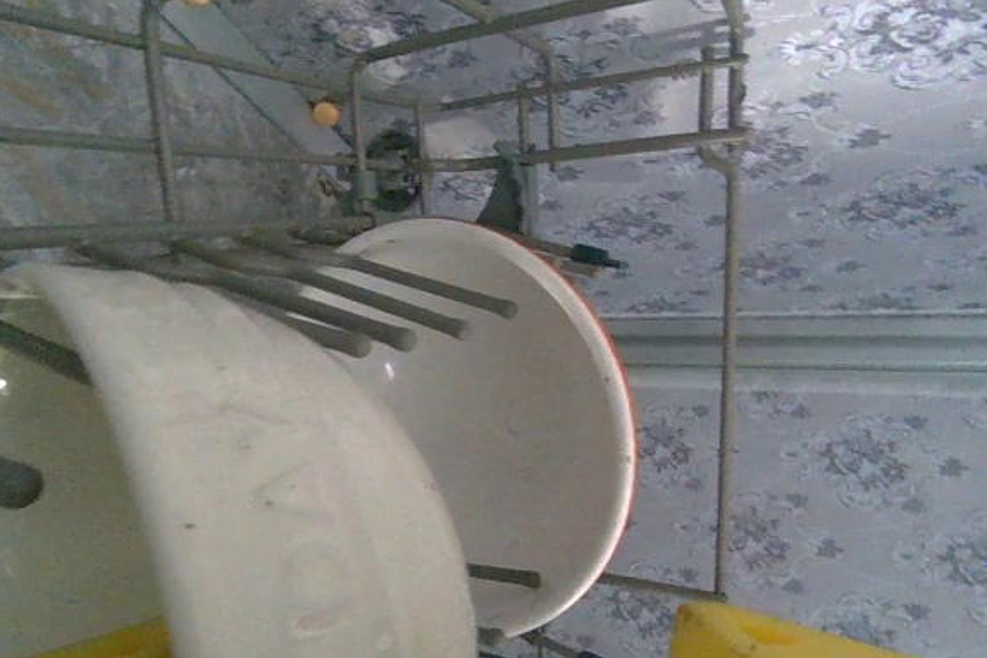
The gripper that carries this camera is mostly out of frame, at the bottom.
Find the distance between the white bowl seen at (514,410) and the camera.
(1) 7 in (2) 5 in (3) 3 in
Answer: (1)
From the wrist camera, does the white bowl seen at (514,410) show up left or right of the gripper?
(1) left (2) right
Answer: (2)
